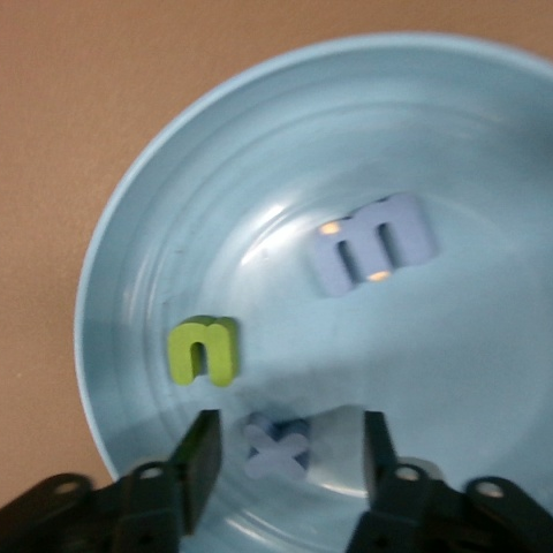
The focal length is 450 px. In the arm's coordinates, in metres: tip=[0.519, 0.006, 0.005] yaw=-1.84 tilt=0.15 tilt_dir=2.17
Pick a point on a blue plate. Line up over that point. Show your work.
Blue plate: pixel (521, 380)
Where the gripper would land: (290, 450)
Offset right in the image ~ 0.082 m
Offset up in the image ~ 0.027 m
Image right, in the arm's axes = (cos(yaw), sin(yaw)) = (cos(-1.84), sin(-1.84)) = (-0.266, -0.964)
Image up, in the arm's axes = (-sin(yaw), cos(yaw)) = (0.964, -0.266)
Move = offset right * image right + offset up * image up = 0.082 * (-0.266, -0.964) + 0.027 * (0.964, -0.266) = (0.004, -0.086) m
Target = tip + move = (0.519, 0.006) + (0.004, -0.086) = (0.523, -0.080) m
Distance to move = sqrt(0.004**2 + (-0.086)**2) = 0.086 m
Lined up already (within 0.02 m)? 0.086 >= 0.02, so no
